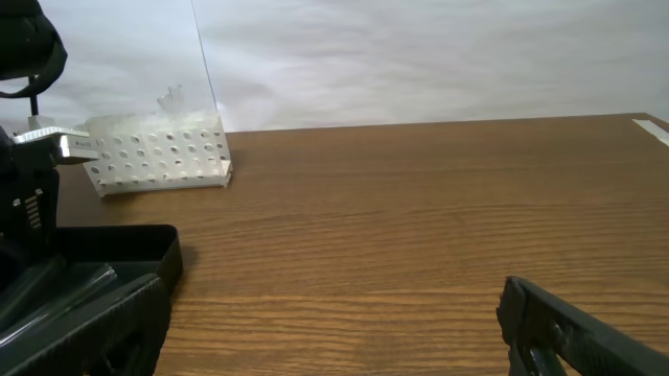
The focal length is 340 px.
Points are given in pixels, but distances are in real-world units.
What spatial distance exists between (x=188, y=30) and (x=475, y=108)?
0.501 metres

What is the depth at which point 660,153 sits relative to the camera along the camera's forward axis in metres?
0.499

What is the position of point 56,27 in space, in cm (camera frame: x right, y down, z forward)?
(-43.8, -26.0, 54.0)

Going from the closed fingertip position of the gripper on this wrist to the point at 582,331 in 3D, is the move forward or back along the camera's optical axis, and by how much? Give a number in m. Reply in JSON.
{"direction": "back", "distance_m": 0.031}

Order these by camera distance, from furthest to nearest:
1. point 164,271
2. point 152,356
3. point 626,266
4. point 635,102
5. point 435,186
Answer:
point 635,102
point 435,186
point 626,266
point 164,271
point 152,356

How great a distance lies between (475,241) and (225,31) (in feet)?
1.582

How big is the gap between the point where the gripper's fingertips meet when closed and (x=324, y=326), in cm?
20.0

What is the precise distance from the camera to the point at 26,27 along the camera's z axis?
29.2 cm

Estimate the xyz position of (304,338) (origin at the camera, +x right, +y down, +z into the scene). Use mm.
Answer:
(-23, 119, 274)

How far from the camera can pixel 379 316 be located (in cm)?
28.8

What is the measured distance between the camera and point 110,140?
437mm

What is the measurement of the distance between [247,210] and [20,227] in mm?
211

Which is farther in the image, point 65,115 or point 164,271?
point 65,115

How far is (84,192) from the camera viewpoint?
1.575ft

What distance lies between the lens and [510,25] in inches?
21.23

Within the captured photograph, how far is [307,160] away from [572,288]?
14.32 inches

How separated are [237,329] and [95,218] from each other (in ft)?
0.903

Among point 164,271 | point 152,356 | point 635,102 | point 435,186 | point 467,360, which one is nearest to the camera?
point 152,356

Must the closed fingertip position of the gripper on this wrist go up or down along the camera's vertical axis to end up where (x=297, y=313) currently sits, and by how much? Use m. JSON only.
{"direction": "down", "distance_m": 0.075}

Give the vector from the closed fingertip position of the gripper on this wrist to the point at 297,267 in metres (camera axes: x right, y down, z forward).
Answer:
(-0.035, 0.046, 0.241)

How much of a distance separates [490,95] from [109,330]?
650 millimetres

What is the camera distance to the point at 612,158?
0.491 meters

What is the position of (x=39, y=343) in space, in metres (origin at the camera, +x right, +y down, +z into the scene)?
(-0.053, 0.027, 0.061)

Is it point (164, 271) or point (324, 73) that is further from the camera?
point (324, 73)

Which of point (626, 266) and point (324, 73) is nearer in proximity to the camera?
point (626, 266)

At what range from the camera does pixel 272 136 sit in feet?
2.000

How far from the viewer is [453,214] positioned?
1.310 ft
